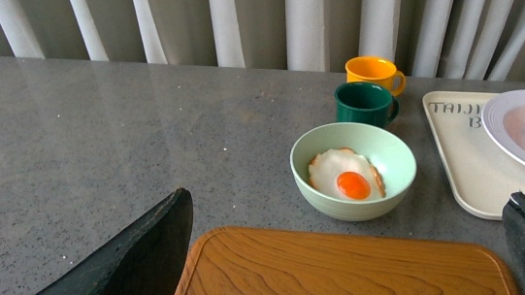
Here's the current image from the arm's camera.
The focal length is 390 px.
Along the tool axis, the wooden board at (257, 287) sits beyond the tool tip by 13.2cm.
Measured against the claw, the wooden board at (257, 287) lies left.
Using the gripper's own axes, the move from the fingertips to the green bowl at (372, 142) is 6.4cm to the right, 17.8cm down and 30.1cm forward.
